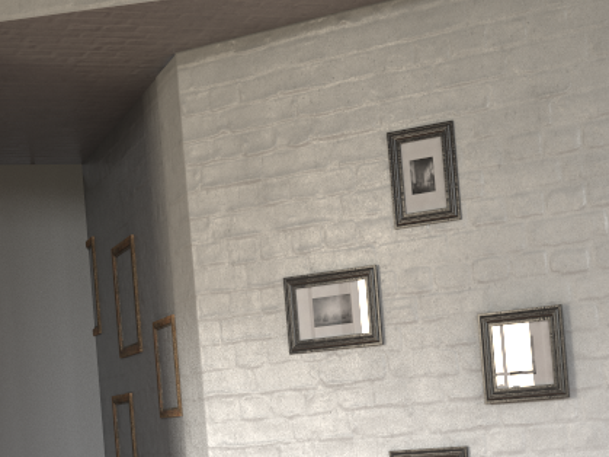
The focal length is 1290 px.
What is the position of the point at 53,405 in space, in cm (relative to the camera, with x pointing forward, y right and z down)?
(751, -148, 104)

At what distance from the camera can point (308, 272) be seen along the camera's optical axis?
5.25 meters

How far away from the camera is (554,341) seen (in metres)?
4.70

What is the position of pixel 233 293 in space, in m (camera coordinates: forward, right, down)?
(5.41, -0.30, 0.27)

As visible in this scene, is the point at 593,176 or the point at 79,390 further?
the point at 79,390

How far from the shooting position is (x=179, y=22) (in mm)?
5251

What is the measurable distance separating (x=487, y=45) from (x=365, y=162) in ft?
2.13

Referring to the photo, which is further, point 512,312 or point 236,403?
point 236,403

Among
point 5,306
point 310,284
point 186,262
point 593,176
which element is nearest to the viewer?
point 593,176

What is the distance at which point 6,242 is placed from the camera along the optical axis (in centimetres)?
758

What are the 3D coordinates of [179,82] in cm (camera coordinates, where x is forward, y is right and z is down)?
(563, -53, -62)

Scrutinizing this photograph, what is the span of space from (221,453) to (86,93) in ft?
6.28

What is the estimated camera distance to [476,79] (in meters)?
4.98

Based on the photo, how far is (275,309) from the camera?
5312 millimetres

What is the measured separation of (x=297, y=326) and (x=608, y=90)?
1.52m

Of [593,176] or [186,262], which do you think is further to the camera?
[186,262]

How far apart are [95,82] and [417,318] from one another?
201cm

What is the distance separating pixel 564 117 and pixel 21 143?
342 cm

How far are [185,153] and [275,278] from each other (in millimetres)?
703

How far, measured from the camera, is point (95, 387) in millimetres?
7611

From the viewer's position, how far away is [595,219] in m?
4.71

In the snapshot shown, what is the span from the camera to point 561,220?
4.77 meters

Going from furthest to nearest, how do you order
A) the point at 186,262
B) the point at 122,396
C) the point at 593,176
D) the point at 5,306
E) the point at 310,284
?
the point at 5,306 → the point at 122,396 → the point at 186,262 → the point at 310,284 → the point at 593,176
